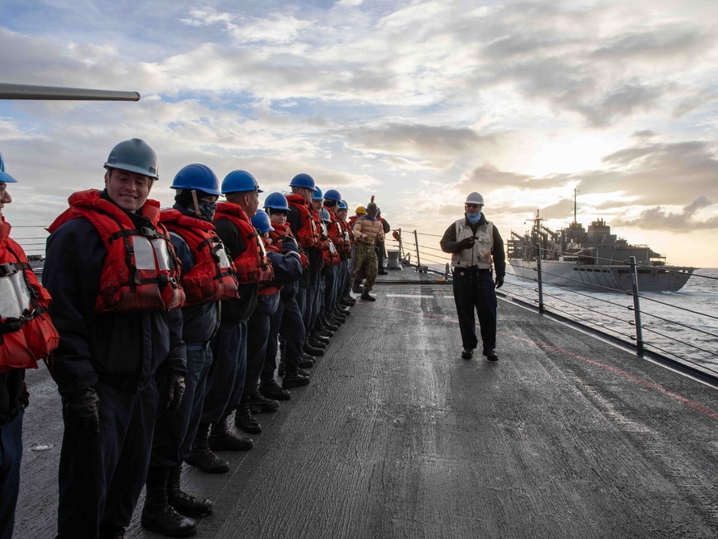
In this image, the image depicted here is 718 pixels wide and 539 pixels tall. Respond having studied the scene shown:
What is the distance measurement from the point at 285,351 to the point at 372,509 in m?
2.70

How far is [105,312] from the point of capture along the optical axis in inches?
91.9

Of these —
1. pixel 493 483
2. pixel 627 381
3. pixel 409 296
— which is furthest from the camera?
pixel 409 296

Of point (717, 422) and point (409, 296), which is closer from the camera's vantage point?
point (717, 422)

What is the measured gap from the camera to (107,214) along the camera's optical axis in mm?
2355

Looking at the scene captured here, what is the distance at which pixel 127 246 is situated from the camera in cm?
231

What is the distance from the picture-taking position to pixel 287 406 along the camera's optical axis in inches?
200

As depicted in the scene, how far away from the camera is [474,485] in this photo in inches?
140

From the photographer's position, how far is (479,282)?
7116mm

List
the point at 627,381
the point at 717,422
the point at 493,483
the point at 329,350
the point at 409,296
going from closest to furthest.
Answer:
the point at 493,483, the point at 717,422, the point at 627,381, the point at 329,350, the point at 409,296

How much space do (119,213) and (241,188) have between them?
1.75 metres

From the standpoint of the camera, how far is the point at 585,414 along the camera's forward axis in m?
4.99

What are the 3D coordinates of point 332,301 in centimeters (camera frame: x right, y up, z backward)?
(-39, -46, -845)

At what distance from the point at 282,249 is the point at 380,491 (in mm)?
2191

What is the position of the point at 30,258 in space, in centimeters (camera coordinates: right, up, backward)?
(-902, 31, -1556)

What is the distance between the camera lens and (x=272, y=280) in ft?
14.4

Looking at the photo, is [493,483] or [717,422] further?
[717,422]

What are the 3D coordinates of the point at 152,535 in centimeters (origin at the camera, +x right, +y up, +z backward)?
(-105, -135, -289)

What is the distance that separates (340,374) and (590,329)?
468cm

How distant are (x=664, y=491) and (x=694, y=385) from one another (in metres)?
2.95

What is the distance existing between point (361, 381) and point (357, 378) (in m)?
0.13

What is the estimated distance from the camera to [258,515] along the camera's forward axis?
3080 mm

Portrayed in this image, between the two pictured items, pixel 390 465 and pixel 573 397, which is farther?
pixel 573 397
